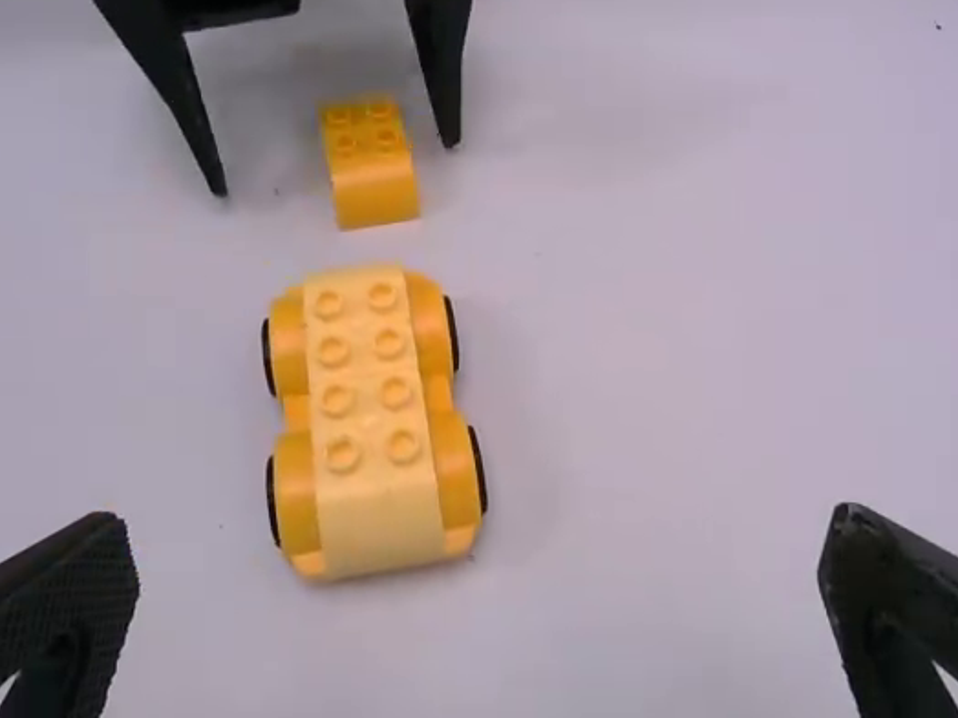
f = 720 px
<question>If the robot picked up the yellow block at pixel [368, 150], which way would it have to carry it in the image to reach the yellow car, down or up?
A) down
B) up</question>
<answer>A</answer>
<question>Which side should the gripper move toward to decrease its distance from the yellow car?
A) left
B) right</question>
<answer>A</answer>
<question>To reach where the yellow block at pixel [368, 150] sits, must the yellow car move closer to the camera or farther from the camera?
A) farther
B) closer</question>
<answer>A</answer>
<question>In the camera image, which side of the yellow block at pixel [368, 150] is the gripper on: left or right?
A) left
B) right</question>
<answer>B</answer>
